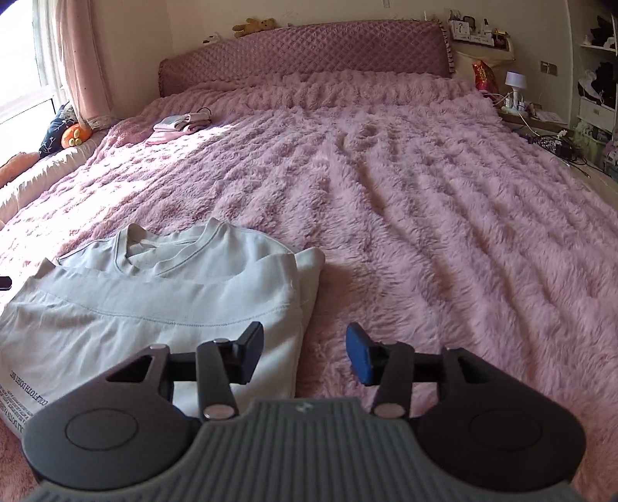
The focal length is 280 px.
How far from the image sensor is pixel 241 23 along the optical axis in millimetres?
1607

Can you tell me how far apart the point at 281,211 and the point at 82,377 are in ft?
1.111

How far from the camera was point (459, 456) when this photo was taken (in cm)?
3.9

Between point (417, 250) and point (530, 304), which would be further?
point (417, 250)

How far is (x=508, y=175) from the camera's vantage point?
432mm

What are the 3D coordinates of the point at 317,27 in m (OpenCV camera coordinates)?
(0.080, -1.495, 1.417)

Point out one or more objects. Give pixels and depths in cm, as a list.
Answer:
- pink bed cover (425,193): 40.7 cm
- headboard (309,50): 148.7 cm

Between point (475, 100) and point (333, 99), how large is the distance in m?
0.677

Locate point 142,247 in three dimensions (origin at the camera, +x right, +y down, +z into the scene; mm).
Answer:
(-242, -18, 382)

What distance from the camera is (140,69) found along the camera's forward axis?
1491 mm

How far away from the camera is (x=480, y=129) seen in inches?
27.37

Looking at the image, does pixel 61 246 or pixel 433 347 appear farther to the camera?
pixel 61 246

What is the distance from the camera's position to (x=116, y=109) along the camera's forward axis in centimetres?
135.5

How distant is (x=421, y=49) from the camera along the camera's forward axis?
1.314 metres

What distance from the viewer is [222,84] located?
163.5 centimetres

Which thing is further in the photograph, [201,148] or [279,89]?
[279,89]

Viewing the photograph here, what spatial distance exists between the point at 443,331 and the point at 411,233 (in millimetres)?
146

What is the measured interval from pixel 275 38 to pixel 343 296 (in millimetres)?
1955
